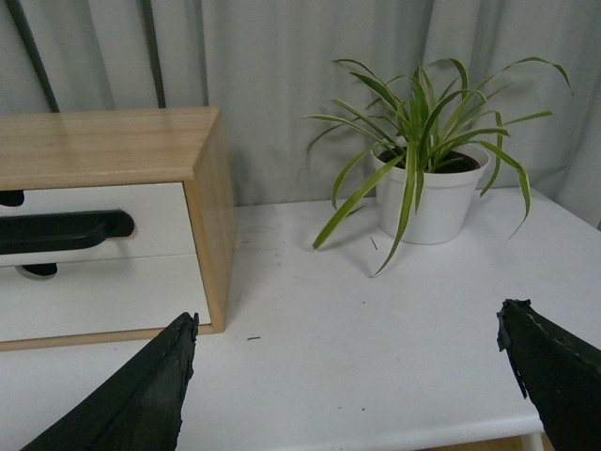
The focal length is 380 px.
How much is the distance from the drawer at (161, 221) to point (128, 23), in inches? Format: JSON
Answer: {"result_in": 14.2}
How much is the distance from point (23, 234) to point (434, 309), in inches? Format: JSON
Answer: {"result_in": 17.7}
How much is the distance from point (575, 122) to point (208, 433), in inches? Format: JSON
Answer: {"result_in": 30.1}
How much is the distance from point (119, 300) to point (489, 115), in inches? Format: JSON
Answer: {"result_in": 24.6}
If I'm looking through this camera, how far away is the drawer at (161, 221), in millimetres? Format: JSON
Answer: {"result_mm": 358}
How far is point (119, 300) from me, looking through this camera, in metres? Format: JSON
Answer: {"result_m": 0.406}
